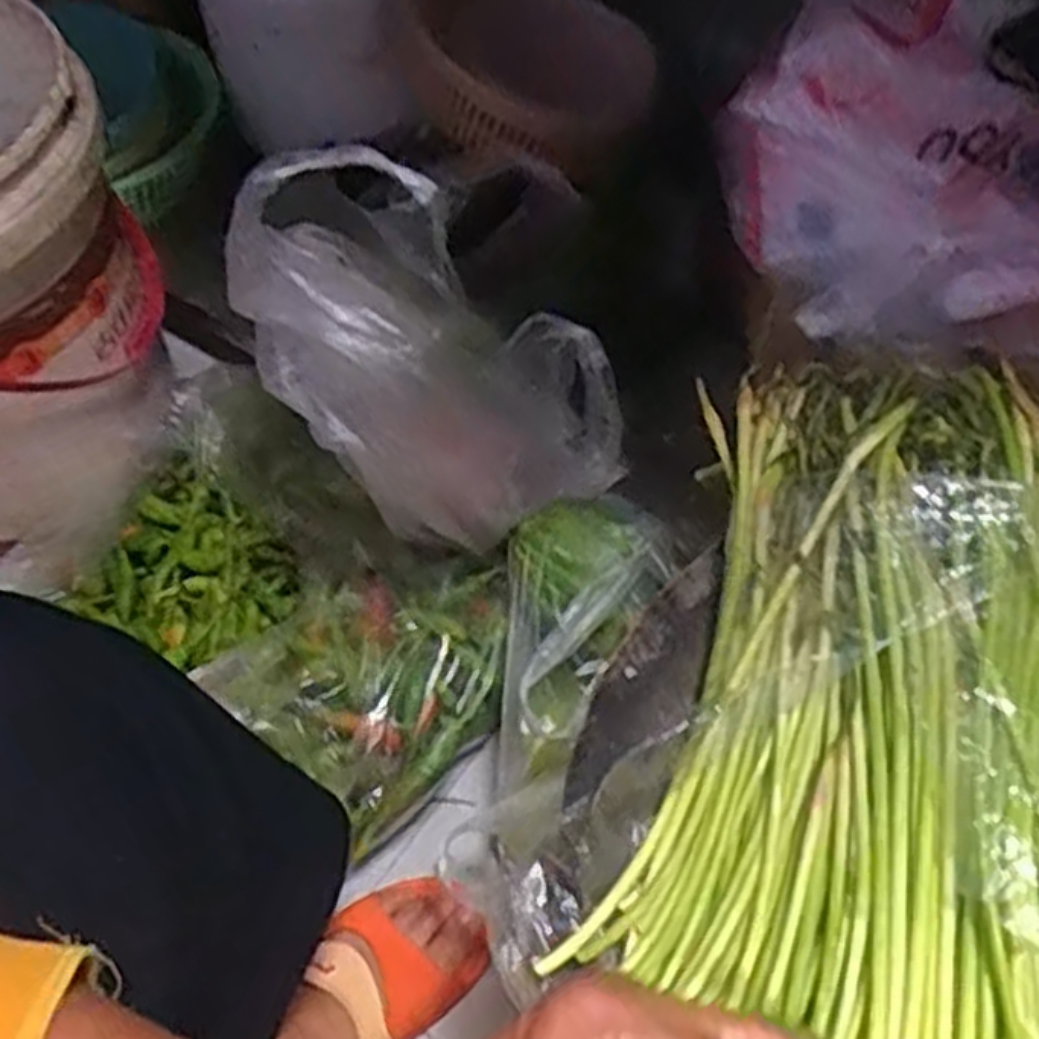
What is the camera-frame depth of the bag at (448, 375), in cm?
71.2
